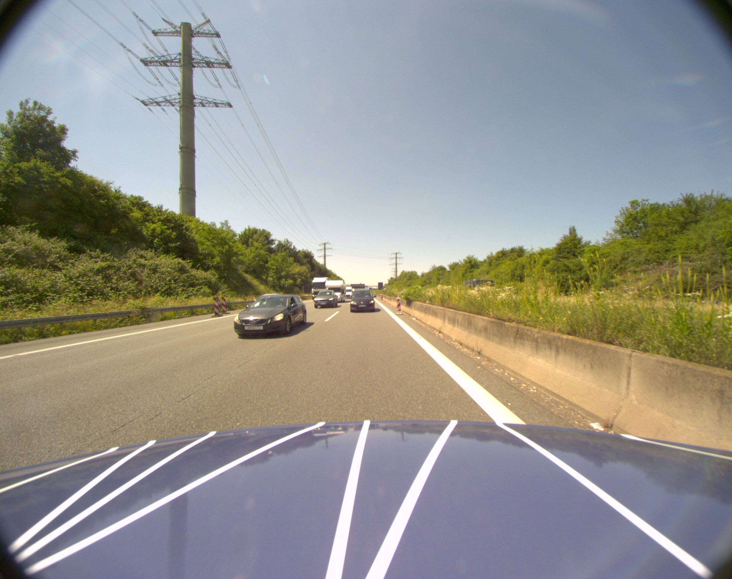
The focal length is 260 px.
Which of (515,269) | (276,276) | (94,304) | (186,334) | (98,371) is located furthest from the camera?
(276,276)

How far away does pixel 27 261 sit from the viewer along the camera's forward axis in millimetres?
14892

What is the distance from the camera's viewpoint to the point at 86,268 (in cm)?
1678

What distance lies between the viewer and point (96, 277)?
54.7 ft

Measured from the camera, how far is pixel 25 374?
5.71 metres

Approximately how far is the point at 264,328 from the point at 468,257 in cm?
7444

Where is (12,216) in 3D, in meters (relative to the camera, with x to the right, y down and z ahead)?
(-24.37, -5.19, 17.65)

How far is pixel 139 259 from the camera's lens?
22.4 meters

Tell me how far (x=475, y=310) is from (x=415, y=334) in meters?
2.90

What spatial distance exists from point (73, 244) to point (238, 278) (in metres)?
20.8

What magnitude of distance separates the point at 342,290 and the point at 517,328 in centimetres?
3133

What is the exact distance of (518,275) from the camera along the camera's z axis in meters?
44.7

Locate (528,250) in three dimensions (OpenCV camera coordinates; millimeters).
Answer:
(29487, -7634, 47124)

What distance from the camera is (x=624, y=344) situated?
10.4 ft

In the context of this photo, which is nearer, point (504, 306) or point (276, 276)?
point (504, 306)

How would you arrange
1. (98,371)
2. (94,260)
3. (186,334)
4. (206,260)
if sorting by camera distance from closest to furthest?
(98,371)
(186,334)
(94,260)
(206,260)

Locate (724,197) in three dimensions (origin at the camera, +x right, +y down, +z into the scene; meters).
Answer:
(32.09, -8.51, 23.08)

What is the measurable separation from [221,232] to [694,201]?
164 feet

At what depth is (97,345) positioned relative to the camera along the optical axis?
888 cm

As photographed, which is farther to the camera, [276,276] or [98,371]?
[276,276]

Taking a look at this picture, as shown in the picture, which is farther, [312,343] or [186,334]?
[186,334]

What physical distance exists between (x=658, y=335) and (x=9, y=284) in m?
22.6

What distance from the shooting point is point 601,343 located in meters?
3.35
